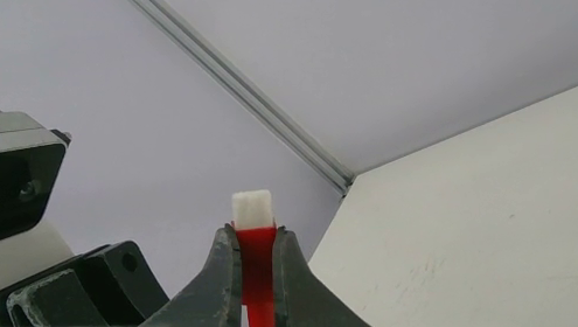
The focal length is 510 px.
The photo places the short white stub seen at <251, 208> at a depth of 13.9 centimeters.
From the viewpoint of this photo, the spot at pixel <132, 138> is 75.1 centimeters away.
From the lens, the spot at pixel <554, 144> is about 50.5 centimeters away.
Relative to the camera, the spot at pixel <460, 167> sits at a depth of 61.2 centimeters.
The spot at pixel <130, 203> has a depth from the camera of 72.4 centimeters.
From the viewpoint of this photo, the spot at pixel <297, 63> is 76.2 centimeters away.
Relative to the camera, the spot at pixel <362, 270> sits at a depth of 61.4 centimeters.
